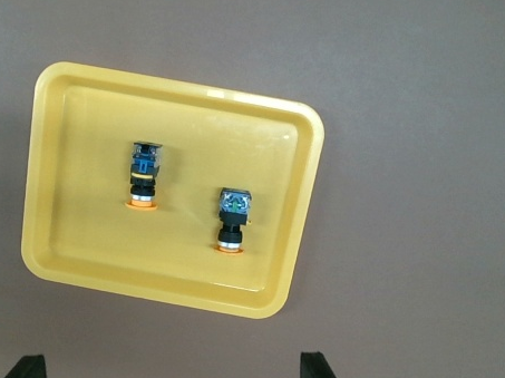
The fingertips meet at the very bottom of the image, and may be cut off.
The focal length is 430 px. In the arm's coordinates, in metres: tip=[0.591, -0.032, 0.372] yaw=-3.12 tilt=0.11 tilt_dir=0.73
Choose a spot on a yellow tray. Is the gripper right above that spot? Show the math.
Yellow tray: at (165, 293)
Spot straight below the gripper: (216, 195)
Error right in the picture ≈ -0.063 m
Error up in the picture ≈ -0.121 m
Picture right, in the arm's axes = (cos(yaw), sin(yaw)) = (cos(-3.12), sin(-3.12)) = (-1.000, -0.022)
Picture up, in the arm's axes = (-sin(yaw), cos(yaw)) = (0.022, -1.000)
Move = error right * picture right + error up * picture up = -0.063 * (-1.000, -0.022) + (-0.121) * (0.022, -1.000) = (0.060, 0.122) m
New position = tip + move = (0.591, -0.032) + (0.060, 0.122) = (0.651, 0.090) m
Length of the move = sqrt(0.060^2 + 0.122^2) = 0.136 m
Lined up (within 0.02 m)? 0.136 >= 0.02, so no
